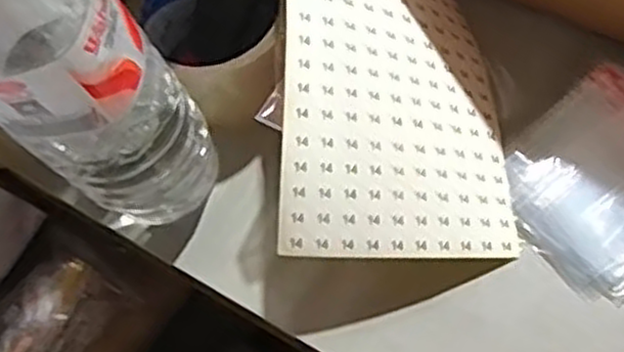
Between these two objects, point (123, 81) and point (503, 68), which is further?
point (503, 68)

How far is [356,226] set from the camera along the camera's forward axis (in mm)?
356

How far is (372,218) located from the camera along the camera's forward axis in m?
0.357

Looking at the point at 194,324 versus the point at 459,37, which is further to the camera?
the point at 194,324

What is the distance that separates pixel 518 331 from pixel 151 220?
0.670 ft

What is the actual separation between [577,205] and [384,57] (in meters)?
0.125

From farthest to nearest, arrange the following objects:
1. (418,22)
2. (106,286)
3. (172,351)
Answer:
(172,351), (106,286), (418,22)

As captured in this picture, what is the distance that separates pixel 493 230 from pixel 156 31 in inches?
8.68

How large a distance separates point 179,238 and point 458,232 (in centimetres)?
15.1

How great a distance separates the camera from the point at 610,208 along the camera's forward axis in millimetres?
364

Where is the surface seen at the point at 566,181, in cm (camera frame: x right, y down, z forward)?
(13.2, 0.3, 37.3)

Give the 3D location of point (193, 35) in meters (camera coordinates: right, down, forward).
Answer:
(-0.064, -0.080, 0.436)

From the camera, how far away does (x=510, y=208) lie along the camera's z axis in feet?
1.244

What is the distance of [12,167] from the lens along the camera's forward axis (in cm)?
45.4

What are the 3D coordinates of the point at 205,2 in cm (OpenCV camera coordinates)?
(-5.8, -9.7, 42.9)

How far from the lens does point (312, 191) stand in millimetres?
354

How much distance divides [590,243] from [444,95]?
0.107m

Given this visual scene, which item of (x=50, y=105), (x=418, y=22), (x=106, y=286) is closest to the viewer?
(x=50, y=105)

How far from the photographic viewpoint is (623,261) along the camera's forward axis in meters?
0.354

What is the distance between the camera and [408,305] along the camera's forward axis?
375mm

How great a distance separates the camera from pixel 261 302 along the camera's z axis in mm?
394

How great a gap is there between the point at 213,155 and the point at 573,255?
201 millimetres
